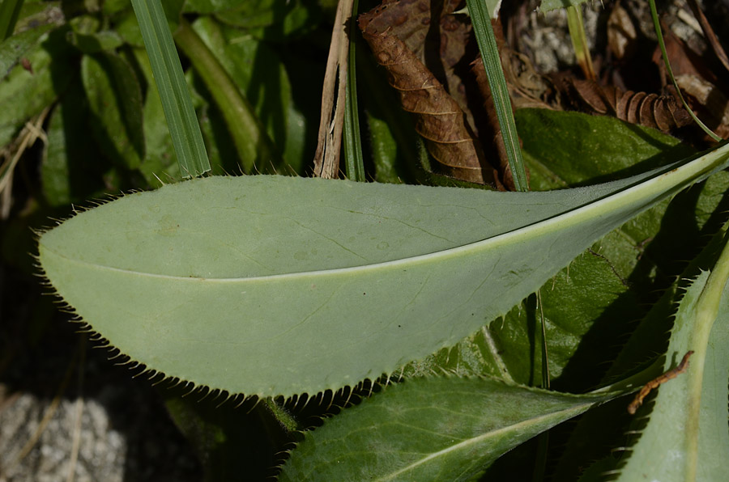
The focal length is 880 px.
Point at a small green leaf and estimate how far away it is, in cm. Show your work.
Location: (115, 107)
Edge pixels: (100, 52), (131, 168)
Size in the image = sqrt((131 - 100)**2 + (168 - 52)**2) = 120 px
True size ~ 2.5 cm
Depth = focal length * true size / size in the image = 880 * 2.5 / 120 = 18.3 cm
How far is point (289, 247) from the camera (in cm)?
14.3
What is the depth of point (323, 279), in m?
0.143
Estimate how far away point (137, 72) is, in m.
0.186
